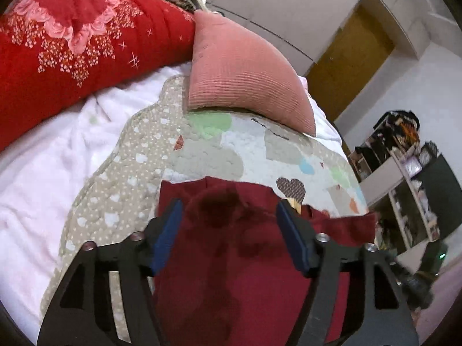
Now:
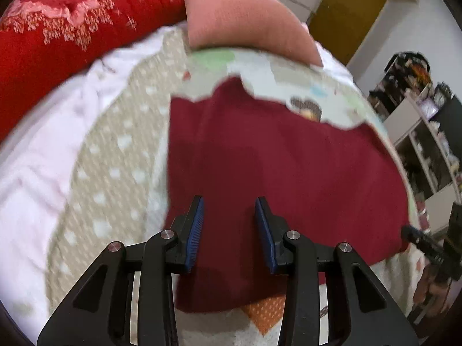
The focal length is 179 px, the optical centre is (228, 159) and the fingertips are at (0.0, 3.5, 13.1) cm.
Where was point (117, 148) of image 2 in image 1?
[104, 224]
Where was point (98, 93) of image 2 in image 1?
[87, 145]
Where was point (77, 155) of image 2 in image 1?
[65, 221]
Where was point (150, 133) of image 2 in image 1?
[137, 214]
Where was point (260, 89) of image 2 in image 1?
[249, 165]
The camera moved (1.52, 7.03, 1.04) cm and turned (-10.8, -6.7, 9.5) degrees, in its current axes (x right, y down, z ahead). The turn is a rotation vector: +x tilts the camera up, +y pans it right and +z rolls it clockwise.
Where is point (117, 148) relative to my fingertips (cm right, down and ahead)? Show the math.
Match in image 1: (104, 224)
Lens distortion: too large to triangulate
Estimated depth ~ 16.4 cm
Right of the camera ~ -11.8 cm
Down from the camera ~ -1.2 cm
Offset = (right, down, depth) - fingertips = (-11.8, -1.2, 16.4) - (0.0, 3.5, 13.1) = (-11.8, -4.7, 3.3) cm
Between the fingers? no
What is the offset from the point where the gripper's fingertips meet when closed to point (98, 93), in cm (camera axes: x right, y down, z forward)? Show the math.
Match in image 1: (87, 145)
Lens distortion: too large to triangulate
Estimated depth ~ 19.4 cm
Right of the camera ~ -18.8 cm
Down from the camera ~ -9.6 cm
Offset = (right, down, depth) - fingertips = (-18.8, -9.6, 19.4) - (0.0, 3.5, 13.1) = (-18.8, -13.1, 6.3) cm
Between the fingers? no
